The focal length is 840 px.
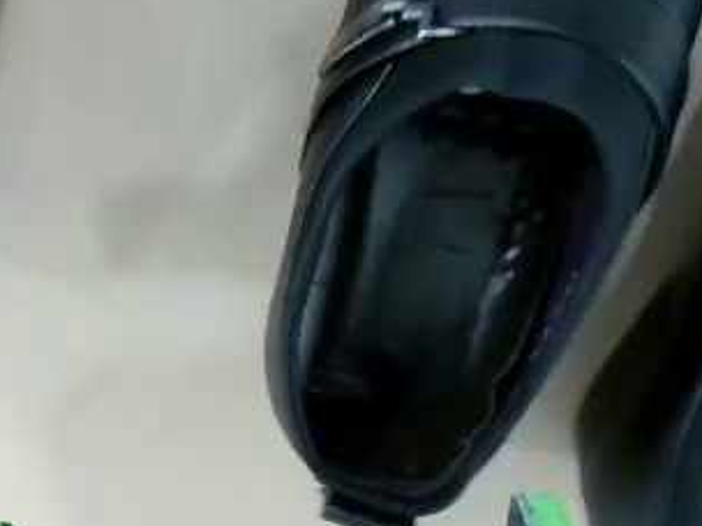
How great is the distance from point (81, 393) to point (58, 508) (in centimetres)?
5.7

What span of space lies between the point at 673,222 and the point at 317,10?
0.13 metres

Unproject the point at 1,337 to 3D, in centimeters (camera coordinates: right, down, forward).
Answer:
(-13.5, 2.8, 30.5)

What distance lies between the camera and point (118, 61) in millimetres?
269

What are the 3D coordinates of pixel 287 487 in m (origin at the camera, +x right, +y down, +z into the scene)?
(-0.022, 0.081, 0.297)

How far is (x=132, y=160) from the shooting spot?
277 millimetres

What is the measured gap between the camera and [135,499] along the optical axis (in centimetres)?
31.1

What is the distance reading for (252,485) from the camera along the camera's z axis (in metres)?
0.30

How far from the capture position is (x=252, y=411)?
29.2 centimetres

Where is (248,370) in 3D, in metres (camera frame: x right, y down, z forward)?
(-0.035, 0.037, 0.288)

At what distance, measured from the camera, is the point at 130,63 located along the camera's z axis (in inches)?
10.57

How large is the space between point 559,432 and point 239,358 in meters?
0.11

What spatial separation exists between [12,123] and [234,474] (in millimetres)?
151

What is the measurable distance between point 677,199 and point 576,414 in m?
0.08

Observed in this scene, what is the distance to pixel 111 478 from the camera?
1.018 ft

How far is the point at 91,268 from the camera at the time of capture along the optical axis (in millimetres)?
290

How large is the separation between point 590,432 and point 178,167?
0.16 m

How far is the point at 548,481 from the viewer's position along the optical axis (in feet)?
0.91
